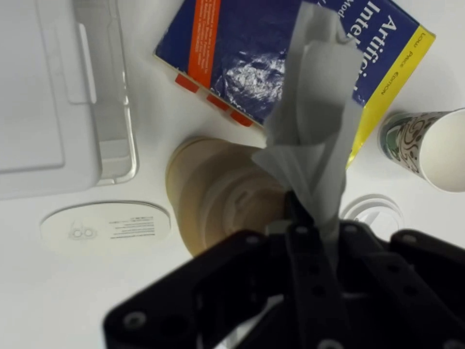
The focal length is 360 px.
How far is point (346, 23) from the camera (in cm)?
36.7
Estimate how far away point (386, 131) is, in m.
0.42
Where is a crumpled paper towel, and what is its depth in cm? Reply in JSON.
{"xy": [314, 102], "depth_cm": 14.6}
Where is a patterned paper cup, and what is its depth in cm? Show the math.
Pixel: (464, 150)
Opposite edges: (440, 111), (447, 191)
Size in pixels = sqrt((447 - 440)**2 + (191 - 111)**2) = 80 px
Physical size ~ 7.7 cm
Distance from the camera = focal length * physical size / size in pixels = 360 * 7.7 / 80 = 34.6 cm
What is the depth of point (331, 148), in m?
0.14
